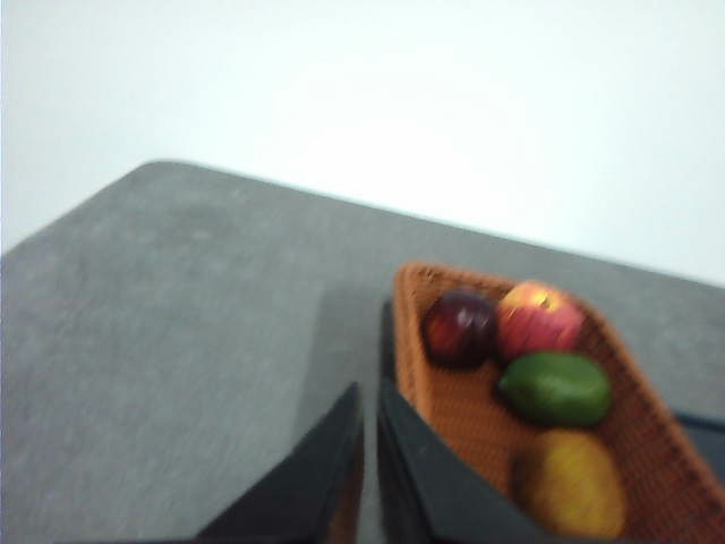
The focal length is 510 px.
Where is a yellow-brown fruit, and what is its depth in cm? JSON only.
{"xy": [572, 482], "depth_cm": 29.0}
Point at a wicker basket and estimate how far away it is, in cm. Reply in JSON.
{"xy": [453, 421], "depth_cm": 37.7}
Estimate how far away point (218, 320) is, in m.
0.431
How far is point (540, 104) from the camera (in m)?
0.688
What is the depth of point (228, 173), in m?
0.740
